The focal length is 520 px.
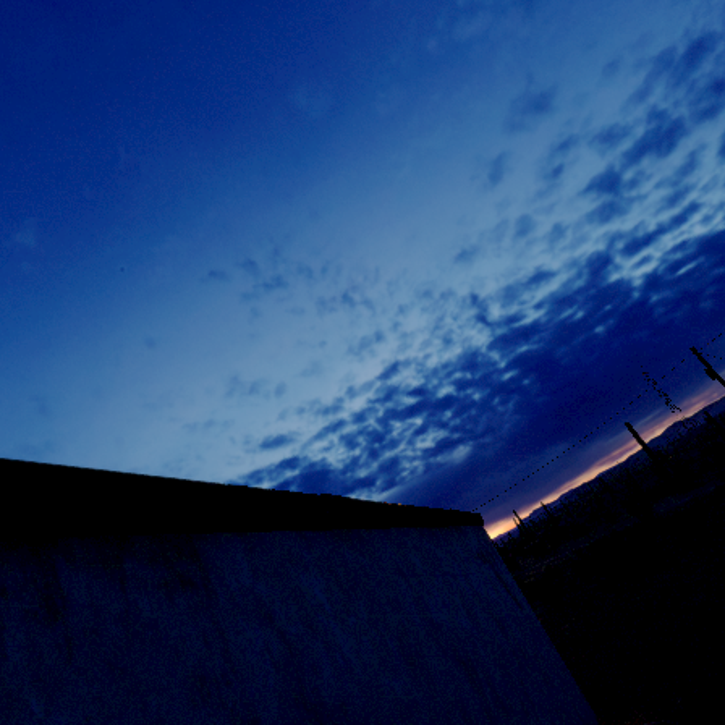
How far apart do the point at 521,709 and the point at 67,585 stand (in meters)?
5.68

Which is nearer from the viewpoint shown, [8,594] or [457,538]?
[8,594]

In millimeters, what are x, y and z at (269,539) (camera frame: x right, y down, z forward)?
(-578, 1139, 3123)

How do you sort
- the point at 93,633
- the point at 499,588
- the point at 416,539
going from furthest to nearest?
the point at 499,588 > the point at 416,539 > the point at 93,633

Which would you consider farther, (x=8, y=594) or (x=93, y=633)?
(x=93, y=633)

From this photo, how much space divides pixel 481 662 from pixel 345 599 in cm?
275

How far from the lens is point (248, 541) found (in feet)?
9.55

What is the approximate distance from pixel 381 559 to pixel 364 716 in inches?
69.6

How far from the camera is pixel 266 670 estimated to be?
2.36 metres

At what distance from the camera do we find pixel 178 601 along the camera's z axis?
2.16 meters

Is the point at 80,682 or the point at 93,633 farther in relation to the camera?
the point at 93,633

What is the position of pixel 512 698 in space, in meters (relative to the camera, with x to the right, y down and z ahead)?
(1.66, 3.79, 5.48)

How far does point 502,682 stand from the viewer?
5528 mm

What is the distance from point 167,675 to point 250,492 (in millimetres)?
1278

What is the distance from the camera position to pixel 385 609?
13.1ft

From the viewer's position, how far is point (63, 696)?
151cm

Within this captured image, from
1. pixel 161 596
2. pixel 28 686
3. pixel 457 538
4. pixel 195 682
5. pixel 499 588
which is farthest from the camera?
pixel 499 588

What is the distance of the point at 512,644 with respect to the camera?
6968 mm

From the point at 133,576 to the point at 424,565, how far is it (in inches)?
166

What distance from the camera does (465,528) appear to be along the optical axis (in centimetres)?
917

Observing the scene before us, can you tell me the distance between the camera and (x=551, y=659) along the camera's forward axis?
347 inches

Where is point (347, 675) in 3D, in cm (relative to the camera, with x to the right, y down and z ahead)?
(-9, 190, 293)

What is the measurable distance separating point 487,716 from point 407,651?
1.44 m
